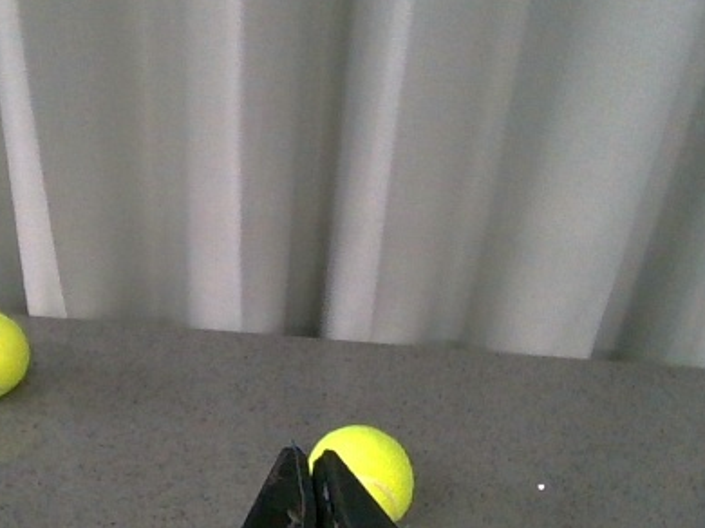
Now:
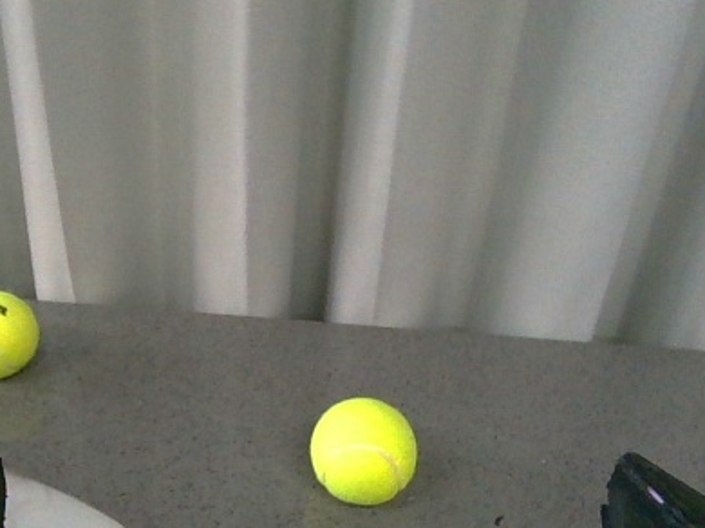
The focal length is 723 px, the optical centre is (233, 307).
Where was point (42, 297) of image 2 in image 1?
[33, 312]
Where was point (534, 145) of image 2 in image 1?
[534, 161]
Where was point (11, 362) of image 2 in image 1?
[1, 384]
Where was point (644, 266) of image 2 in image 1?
[644, 282]
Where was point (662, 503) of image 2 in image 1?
on the gripper
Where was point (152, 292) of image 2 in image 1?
[145, 305]
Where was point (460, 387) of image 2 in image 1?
[457, 407]
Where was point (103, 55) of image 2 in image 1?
[95, 68]
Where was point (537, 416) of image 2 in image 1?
[535, 438]
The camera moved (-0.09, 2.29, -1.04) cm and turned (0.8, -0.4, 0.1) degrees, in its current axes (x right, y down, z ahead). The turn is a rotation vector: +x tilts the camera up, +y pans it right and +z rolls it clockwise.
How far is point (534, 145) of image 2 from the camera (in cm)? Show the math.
Match in image 1: (534, 161)
Lens distortion: small
Without the rotation = (534, 161) rotated by (-0.8, 0.4, -0.1) degrees = (539, 171)
Disparity in y = 171 - 145 = 26 px
Pixels from centre = 171 - 307 = -136 px
Depth = (focal length * move down - pixels from centre * move ahead) / disparity = (723 * 2.29 - (-136) * (-1.04)) / 26 = (1655.67 - 141.44) / 26 = 1514.23 / 26 = 58.2 cm
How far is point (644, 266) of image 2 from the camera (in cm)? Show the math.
Match in image 1: (644, 282)
Lens distortion: small
Without the rotation = (644, 282) rotated by (-0.8, 0.4, -0.1) degrees = (651, 291)
Disparity in y = 291 - 266 = 25 px
Pixels from centre = 291 - 307 = -16 px
Depth = (focal length * move down - pixels from centre * move ahead) / disparity = (723 * 2.29 - (-16) * (-1.04)) / 25 = (1655.67 - 16.64) / 25 = 1639.03 / 25 = 65.6 cm
